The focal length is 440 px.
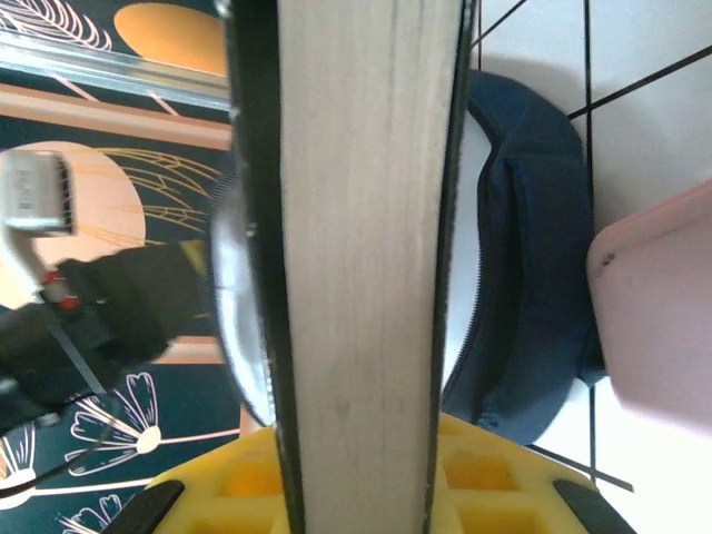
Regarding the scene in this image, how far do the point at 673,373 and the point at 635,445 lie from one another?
7.1 cm

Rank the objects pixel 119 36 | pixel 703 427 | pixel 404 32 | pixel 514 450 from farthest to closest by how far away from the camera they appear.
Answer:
pixel 119 36 → pixel 703 427 → pixel 514 450 → pixel 404 32

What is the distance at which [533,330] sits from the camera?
22.4 cm

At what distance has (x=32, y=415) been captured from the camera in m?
0.220

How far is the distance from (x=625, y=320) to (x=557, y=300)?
1.83 inches

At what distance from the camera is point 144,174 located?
679 millimetres

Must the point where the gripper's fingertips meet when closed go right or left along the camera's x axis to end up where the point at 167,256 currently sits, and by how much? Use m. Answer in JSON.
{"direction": "left", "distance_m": 0.104}

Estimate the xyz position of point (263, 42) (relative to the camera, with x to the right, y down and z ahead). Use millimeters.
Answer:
(-8, -21, 40)

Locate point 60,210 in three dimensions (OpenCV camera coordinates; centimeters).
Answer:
(-15.3, -3.2, 22.6)

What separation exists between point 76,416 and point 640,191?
2.368ft

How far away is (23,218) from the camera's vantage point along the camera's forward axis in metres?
0.217

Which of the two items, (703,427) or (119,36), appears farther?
(119,36)

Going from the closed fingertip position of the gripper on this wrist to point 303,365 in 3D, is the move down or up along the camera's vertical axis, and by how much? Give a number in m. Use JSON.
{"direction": "up", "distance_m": 0.024}

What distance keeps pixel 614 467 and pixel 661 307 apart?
10.2 centimetres

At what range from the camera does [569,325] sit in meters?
0.227

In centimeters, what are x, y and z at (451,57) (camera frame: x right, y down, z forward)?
(0.9, -2.0, 4.1)

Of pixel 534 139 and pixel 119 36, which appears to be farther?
pixel 119 36

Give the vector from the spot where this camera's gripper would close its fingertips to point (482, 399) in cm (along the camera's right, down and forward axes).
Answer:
(6.5, 3.4, 14.1)

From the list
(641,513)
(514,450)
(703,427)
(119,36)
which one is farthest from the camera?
(119,36)

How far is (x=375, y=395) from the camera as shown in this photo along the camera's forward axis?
51 millimetres

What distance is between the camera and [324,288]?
0.047m

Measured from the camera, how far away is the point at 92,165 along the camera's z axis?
0.654 m

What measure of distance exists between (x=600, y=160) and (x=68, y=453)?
2.407 ft

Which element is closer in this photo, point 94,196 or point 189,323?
point 189,323

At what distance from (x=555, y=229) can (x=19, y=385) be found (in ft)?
0.911

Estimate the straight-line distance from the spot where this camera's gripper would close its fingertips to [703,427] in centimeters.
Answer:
13.1

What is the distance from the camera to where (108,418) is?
0.637 metres
